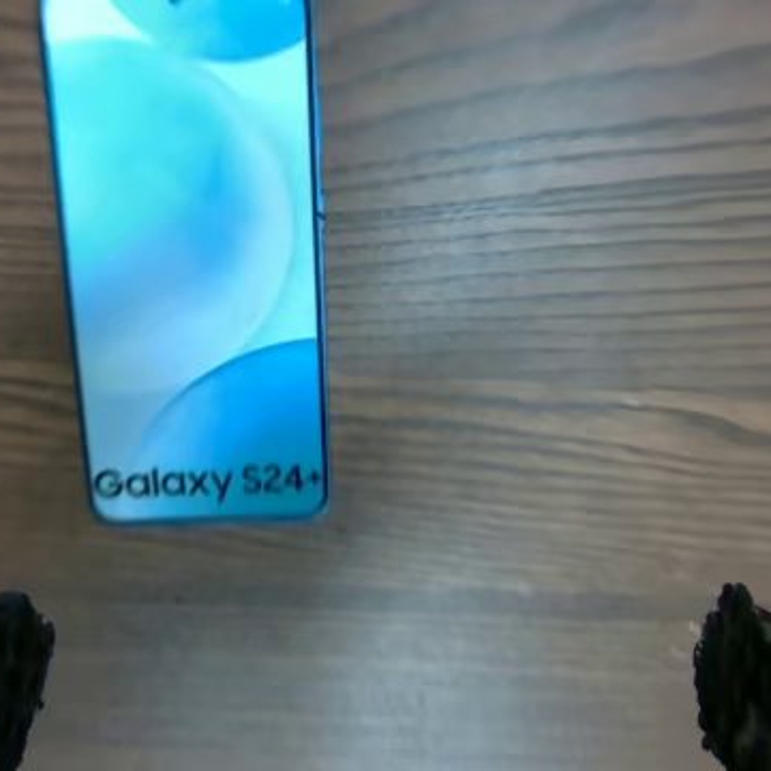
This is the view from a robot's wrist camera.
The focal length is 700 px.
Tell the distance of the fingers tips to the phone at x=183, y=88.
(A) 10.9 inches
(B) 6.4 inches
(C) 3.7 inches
(B)
